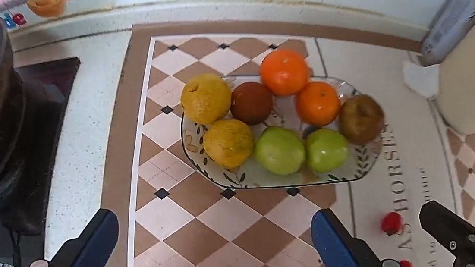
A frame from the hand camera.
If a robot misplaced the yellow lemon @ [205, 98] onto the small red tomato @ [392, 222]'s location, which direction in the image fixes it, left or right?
Left
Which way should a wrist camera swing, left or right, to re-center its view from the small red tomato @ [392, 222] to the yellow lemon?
Left
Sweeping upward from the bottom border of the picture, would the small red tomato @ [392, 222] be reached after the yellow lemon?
No
